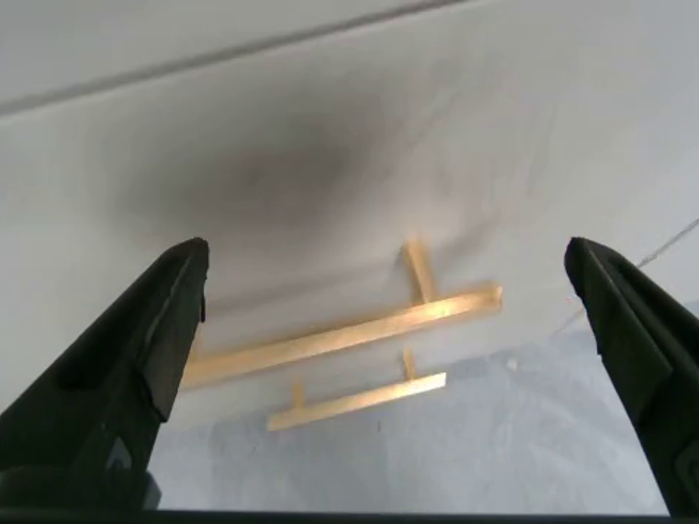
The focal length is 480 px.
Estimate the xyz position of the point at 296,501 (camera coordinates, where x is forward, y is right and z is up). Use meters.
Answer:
(0.565, -0.064, -0.285)

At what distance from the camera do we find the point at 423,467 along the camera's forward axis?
563 millimetres

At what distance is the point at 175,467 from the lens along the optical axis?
0.604 meters

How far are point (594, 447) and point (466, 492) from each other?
0.522 feet

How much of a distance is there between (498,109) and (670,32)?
0.052m

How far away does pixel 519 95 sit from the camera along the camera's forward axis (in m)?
0.145

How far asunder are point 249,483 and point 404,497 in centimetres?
18.8

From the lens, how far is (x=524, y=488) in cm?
54.1

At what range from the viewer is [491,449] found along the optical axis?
561 mm

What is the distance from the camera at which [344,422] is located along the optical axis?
0.595 m

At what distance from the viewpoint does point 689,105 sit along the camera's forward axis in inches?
6.88

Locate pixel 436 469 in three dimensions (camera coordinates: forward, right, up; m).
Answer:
(0.560, 0.102, -0.245)

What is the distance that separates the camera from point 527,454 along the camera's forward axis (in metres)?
0.554

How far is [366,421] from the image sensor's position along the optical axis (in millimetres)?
593

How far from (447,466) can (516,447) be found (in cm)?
8.4

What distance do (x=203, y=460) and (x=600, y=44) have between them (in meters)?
0.619

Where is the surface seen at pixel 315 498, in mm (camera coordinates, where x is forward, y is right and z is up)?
(566, -41, -282)
